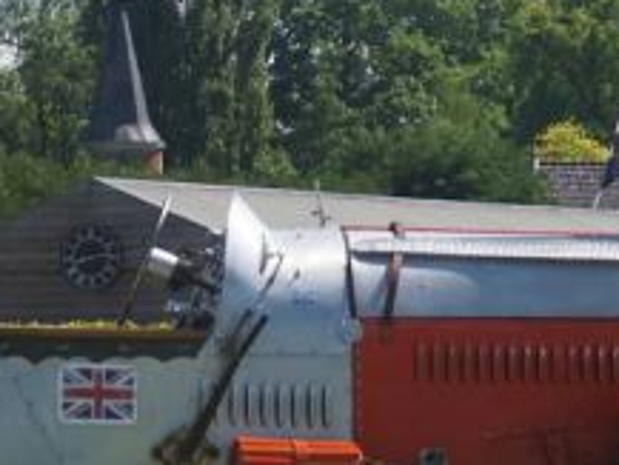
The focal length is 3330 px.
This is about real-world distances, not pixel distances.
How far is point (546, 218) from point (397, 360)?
45.8 metres

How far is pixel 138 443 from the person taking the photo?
47.1ft

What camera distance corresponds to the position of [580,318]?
14.8 metres

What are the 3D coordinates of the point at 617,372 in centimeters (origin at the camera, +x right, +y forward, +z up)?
(135, 1479, -61)

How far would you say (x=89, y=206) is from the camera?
57390 mm

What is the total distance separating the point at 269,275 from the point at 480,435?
3.78 ft

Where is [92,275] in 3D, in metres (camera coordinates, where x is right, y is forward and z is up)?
(-3.69, 56.80, -0.73)

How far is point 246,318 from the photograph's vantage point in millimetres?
14443

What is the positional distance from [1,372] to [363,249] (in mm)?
1685

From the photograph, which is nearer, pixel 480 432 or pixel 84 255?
pixel 480 432

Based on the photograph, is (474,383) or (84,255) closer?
(474,383)

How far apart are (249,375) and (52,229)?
142ft

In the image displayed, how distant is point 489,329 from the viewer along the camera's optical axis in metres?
14.7

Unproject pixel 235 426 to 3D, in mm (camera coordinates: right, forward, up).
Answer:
(-320, 14392, -835)

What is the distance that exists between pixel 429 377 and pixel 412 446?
307mm

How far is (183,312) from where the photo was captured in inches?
580

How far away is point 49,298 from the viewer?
57.6 meters

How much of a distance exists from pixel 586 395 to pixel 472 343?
0.55 metres

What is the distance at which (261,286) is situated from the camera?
47.7 feet

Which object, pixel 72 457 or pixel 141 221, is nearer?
pixel 72 457

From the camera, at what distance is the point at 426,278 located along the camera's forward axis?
14.7 m
